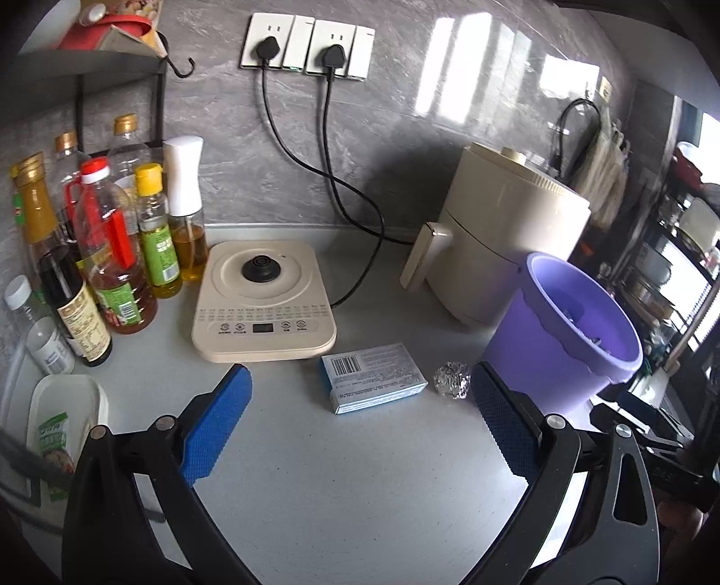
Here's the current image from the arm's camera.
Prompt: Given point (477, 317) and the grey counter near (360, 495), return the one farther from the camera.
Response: Point (477, 317) is farther.

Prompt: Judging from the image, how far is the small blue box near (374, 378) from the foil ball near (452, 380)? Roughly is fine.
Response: ~89 millimetres

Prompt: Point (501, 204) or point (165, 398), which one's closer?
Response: Looks like point (165, 398).

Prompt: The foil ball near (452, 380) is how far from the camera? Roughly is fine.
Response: Approximately 285 millimetres.

